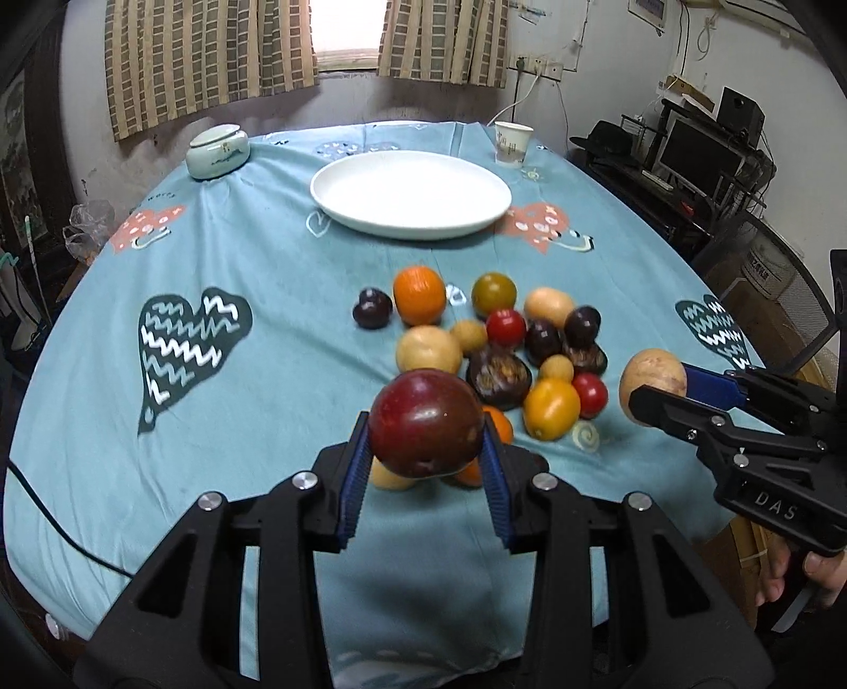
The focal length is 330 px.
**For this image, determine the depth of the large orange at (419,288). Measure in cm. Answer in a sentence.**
The range from the camera to the large orange at (419,288) is 24.0 cm.

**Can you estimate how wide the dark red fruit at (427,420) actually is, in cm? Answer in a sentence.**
A grasp on the dark red fruit at (427,420) requires a jaw opening of about 3.7 cm.

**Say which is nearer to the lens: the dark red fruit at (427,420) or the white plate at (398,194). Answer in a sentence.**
Of the dark red fruit at (427,420) and the white plate at (398,194), the shallower in depth is the dark red fruit.

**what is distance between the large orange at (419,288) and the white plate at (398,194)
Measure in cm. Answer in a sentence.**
Taking depth into account, the large orange at (419,288) and the white plate at (398,194) are 23.1 cm apart.

